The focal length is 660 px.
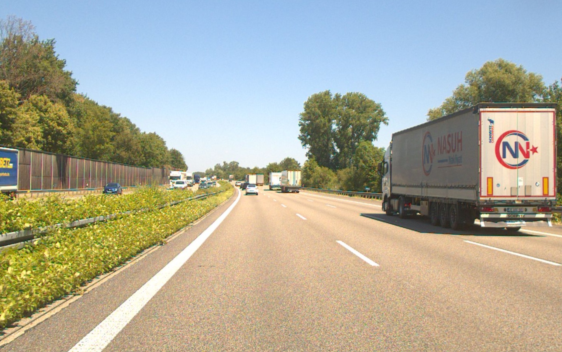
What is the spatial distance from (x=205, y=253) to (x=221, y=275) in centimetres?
373

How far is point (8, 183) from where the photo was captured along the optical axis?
137 ft

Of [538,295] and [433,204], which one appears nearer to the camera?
[538,295]

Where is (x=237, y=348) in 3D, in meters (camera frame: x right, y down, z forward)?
(-0.41, 1.56, 6.20)

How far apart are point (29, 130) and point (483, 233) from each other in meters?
58.2

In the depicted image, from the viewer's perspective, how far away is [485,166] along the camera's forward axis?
67.2 feet

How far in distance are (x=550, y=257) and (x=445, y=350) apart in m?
9.52

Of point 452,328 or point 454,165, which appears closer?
point 452,328

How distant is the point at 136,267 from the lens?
12.3 meters

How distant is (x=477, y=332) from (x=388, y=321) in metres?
1.03

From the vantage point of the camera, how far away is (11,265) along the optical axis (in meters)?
9.15

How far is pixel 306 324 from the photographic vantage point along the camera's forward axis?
728 cm

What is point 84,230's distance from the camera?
1400cm

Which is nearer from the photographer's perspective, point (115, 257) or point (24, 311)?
point (24, 311)

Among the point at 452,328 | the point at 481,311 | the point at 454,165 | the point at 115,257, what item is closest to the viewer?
the point at 452,328

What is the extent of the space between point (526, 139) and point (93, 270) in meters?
14.4

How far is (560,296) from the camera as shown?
9288 mm

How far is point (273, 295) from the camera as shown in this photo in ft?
30.4

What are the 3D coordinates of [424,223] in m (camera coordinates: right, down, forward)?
(6.09, 1.90, 27.97)

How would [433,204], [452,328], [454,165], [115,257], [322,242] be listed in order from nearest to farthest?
[452,328], [115,257], [322,242], [454,165], [433,204]

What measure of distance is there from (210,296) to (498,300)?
3.94 metres

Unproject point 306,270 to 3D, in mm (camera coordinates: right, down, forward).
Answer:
(469, 1668, 12184)

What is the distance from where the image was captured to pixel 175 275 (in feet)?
37.2
